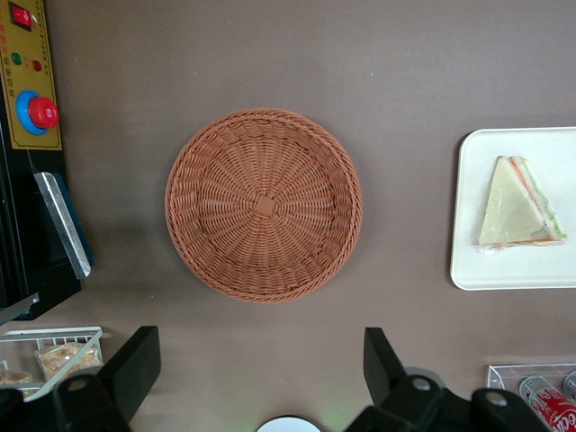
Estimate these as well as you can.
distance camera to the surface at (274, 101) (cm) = 53
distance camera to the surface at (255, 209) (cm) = 56
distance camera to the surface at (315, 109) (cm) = 54
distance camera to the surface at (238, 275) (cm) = 57
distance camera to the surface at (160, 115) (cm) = 54
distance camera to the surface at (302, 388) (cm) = 65
